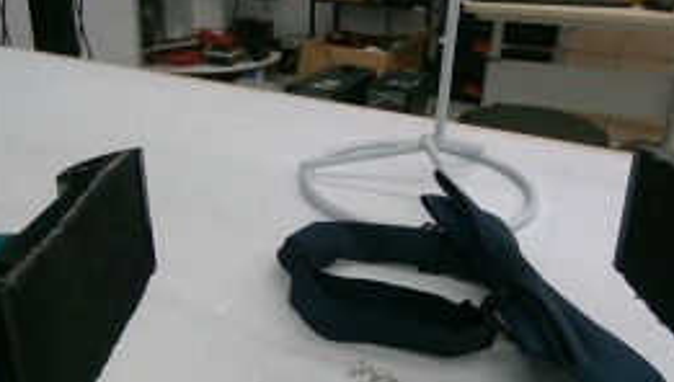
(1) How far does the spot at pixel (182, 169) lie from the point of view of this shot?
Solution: 0.342 m.
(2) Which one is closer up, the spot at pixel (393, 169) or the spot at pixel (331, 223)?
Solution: The spot at pixel (331, 223).
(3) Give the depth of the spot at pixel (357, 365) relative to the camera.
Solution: 0.193 m.
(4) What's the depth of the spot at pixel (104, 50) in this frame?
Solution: 2.367 m.
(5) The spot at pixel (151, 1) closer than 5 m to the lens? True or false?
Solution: True.
